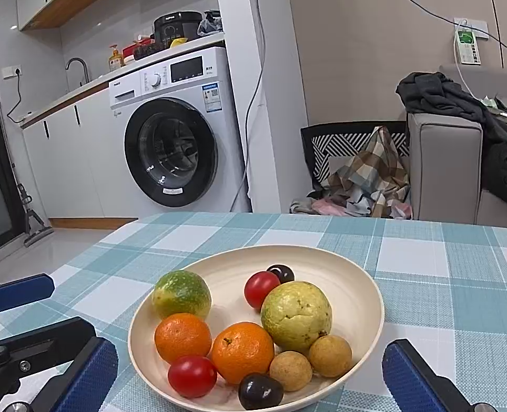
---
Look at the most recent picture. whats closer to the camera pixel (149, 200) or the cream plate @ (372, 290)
The cream plate @ (372, 290).
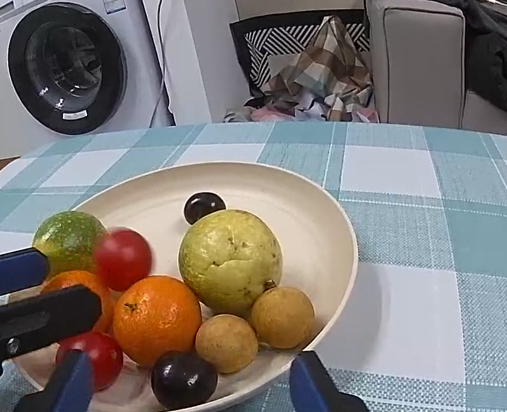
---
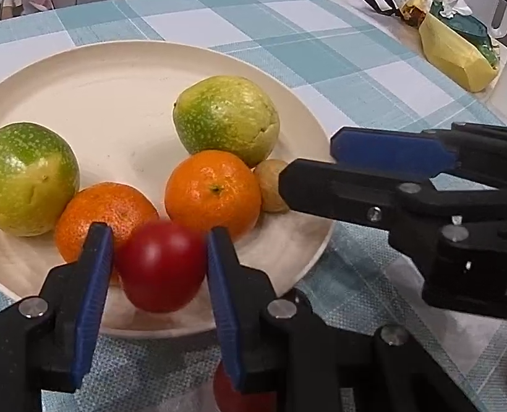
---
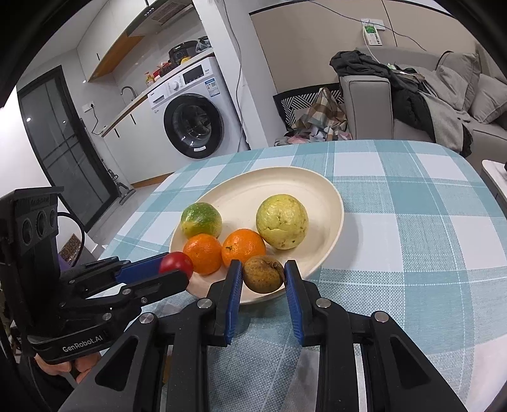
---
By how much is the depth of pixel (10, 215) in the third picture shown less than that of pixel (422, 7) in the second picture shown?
0.56 meters.
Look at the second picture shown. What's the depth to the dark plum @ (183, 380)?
0.14 meters.
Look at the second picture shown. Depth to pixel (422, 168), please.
0.29 meters.
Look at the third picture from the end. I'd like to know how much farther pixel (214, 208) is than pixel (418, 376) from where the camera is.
0.09 meters.
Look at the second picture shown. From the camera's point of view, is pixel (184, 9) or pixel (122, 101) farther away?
Pixel (122, 101).
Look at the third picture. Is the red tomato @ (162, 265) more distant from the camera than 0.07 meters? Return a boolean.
True
